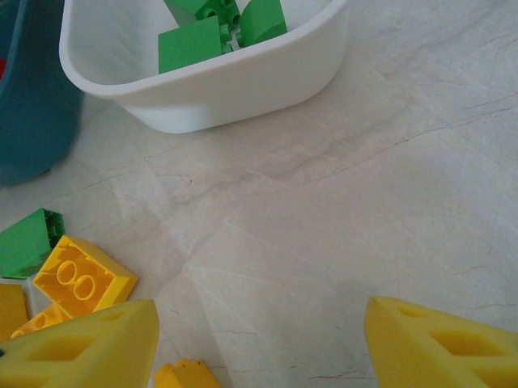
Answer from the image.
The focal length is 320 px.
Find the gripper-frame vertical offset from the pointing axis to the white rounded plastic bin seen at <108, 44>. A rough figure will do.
7 centimeters up
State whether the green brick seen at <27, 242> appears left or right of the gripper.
left
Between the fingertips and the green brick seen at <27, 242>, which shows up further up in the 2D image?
the green brick seen at <27, 242>
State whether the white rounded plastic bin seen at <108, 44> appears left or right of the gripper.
left
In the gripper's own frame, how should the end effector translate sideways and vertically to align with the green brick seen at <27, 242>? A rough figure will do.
15 centimeters left, then 4 centimeters down
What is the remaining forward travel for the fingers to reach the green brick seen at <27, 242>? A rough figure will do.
around 10 centimeters
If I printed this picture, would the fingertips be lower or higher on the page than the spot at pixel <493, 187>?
lower
